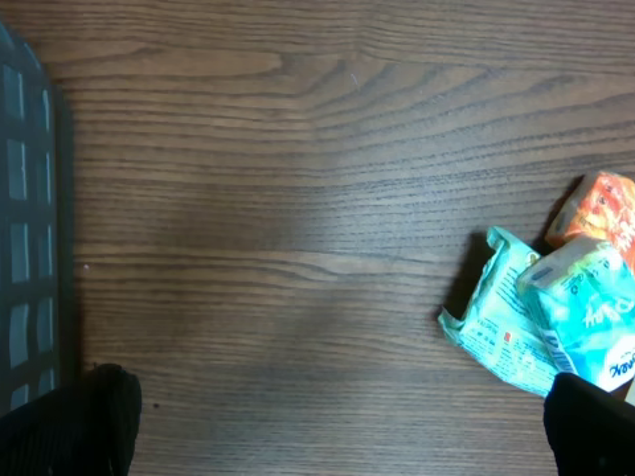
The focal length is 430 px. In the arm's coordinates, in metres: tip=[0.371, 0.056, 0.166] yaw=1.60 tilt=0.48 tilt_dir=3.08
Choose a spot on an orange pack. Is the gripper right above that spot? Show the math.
Orange pack: pixel (615, 212)
Going straight down, the gripper lands at: (324, 298)
Offset right in the image ≈ 0.171 m
Offset up in the image ≈ 0.055 m
Image right, in the arm's axes = (cos(yaw), sin(yaw)) = (cos(1.60), sin(1.60)) = (-0.029, 1.000)
Image up, in the arm's axes = (-sin(yaw), cos(yaw)) = (-1.000, -0.029)
Move = offset right × image right + offset up × image up = 0.171 × (-0.029, 1.000) + 0.055 × (-1.000, -0.029) = (-0.060, 0.169) m
New position = tip + move = (0.371, 0.056) + (-0.060, 0.169) = (0.311, 0.225) m
Length of the move = √((-0.060)² + 0.169²) = 0.179 m
Lined up (within 0.02 m)? 0.179 ≥ 0.02, so no
